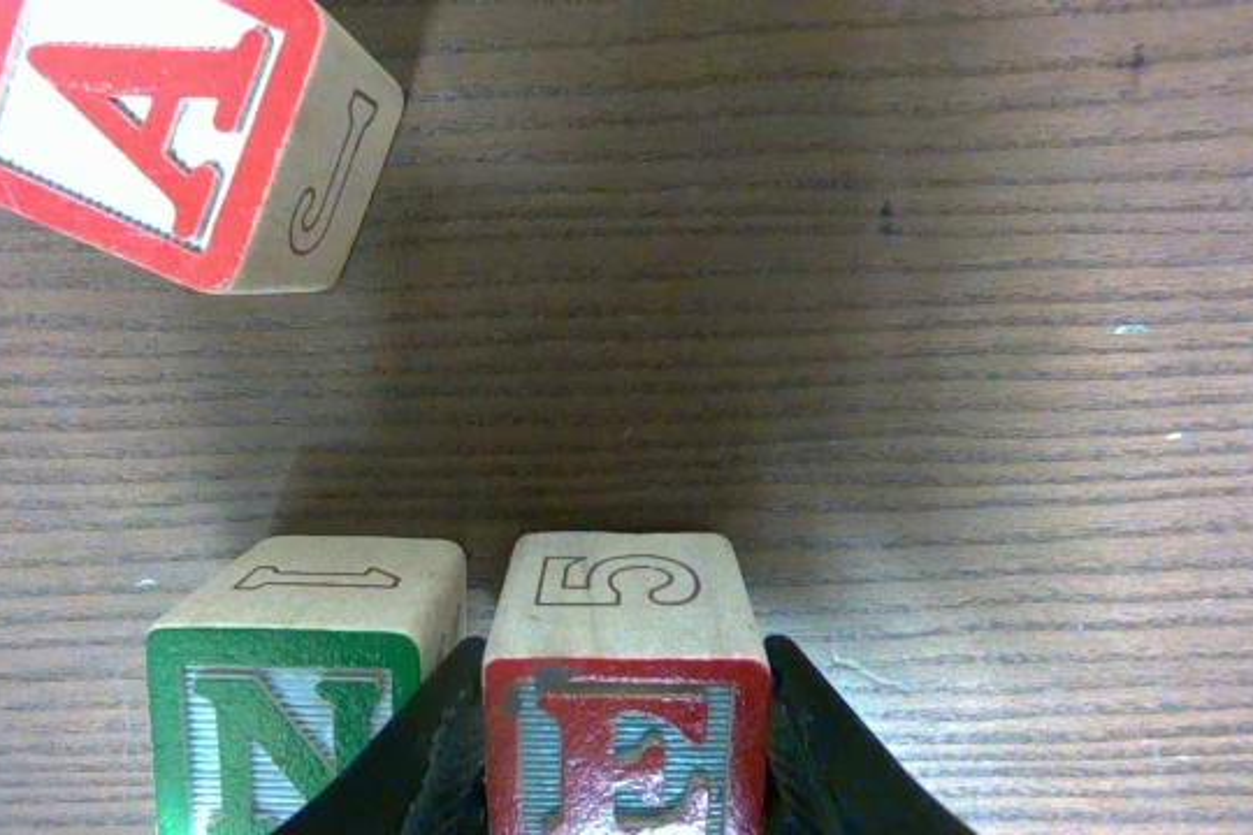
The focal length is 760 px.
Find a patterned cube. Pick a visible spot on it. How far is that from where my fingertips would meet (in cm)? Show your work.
Where the fingertips would meet: pixel (604, 684), depth ≈ 9.5 cm
Patterned cube: pixel (629, 671), depth ≈ 7.3 cm
Ahead = object depth − fingertip depth = 7.3 − 9.5 = -2.2 cm
Right of the fingertips ≈ 0.3 cm
Down from the fingertips ≈ -0.9 cm
Straight-line distance = √(ahead² + right² + down²) = √((-2.2)² + 0.3² + (-0.9)²) = 2.4 cm
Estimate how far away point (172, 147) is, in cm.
7.1
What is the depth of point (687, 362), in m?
0.106
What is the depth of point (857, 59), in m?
0.099
